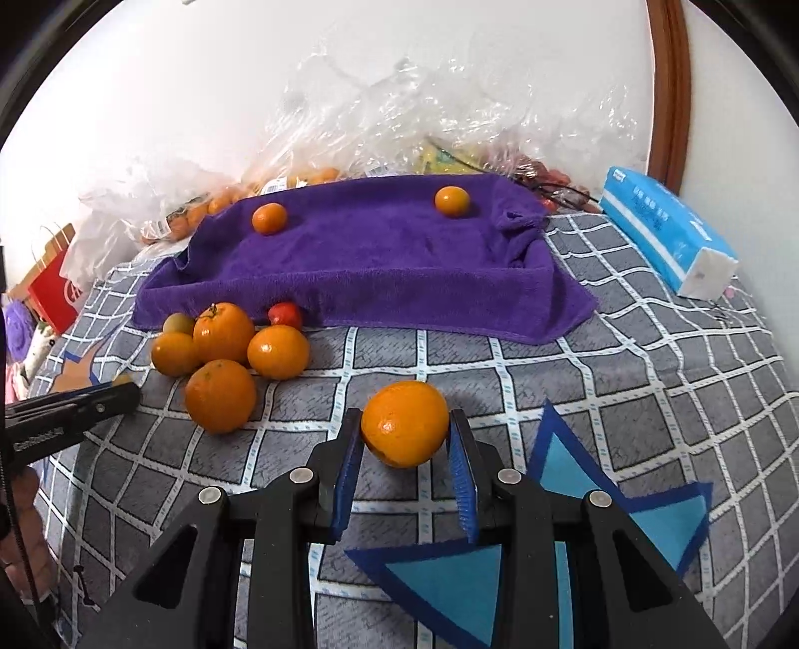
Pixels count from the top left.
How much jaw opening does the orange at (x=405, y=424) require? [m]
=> That'd be about 0.030 meters.
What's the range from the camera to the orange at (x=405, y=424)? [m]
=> Approximately 0.101 meters.
